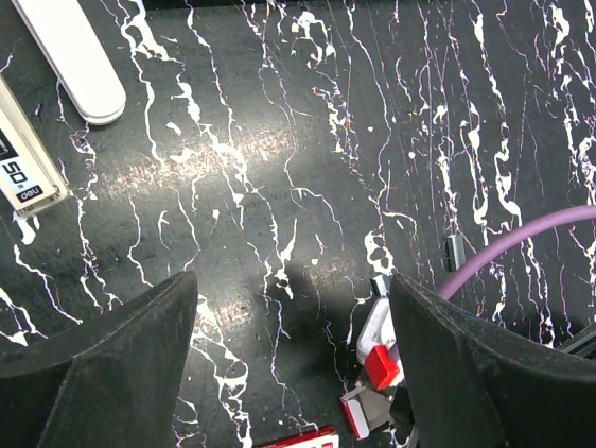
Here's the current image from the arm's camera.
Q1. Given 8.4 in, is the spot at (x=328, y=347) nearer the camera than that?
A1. no

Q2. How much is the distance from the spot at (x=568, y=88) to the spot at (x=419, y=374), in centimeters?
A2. approximately 49 cm

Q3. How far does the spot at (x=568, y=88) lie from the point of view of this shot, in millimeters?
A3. approximately 471 mm

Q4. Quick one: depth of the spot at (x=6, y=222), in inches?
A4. approximately 10 in

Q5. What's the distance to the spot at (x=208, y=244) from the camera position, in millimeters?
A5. approximately 310 mm

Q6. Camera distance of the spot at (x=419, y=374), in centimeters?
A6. approximately 11 cm

